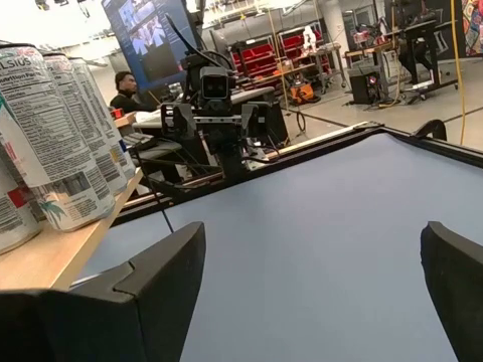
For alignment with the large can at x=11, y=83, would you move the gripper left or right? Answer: left
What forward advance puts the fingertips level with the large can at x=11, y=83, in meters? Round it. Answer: 0.16
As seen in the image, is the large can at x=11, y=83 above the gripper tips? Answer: yes
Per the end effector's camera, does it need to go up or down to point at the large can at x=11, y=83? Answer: up
